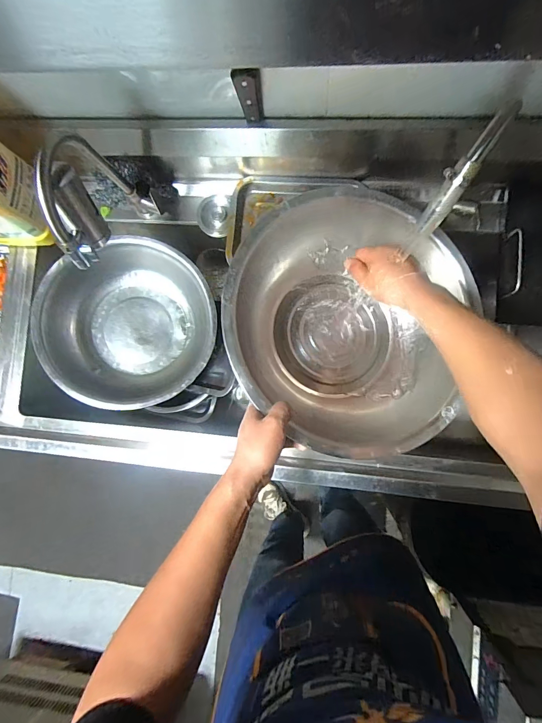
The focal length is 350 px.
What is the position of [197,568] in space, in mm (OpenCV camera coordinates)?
(-74, 210, 359)

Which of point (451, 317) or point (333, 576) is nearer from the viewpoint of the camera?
point (451, 317)

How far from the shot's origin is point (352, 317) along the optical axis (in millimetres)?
615

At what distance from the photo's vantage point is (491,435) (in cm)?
34.5

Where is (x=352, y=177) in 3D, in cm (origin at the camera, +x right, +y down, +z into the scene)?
(15.0, -34.0, 65.3)

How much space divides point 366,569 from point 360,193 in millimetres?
658

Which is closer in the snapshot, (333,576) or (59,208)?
(59,208)

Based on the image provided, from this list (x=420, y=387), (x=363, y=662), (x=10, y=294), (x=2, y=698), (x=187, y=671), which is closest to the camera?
(x=187, y=671)

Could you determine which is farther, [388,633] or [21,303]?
[21,303]

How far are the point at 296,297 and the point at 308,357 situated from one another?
0.341 feet

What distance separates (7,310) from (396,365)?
30.86 inches

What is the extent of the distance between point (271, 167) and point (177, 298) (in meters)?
0.337

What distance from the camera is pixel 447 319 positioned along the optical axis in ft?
1.325

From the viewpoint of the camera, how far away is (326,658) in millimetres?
423

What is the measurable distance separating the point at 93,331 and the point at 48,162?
1.355ft

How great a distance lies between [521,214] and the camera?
602 millimetres

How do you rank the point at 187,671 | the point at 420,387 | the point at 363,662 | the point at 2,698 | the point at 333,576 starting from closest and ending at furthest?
the point at 187,671 → the point at 363,662 → the point at 420,387 → the point at 333,576 → the point at 2,698

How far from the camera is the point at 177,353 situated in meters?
0.796

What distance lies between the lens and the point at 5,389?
722 millimetres

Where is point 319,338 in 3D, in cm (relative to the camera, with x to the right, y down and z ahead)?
(8.3, -3.9, 60.8)

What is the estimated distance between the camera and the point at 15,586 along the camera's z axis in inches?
63.84

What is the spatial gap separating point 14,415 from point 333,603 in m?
0.695

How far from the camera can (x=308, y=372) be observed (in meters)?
0.603
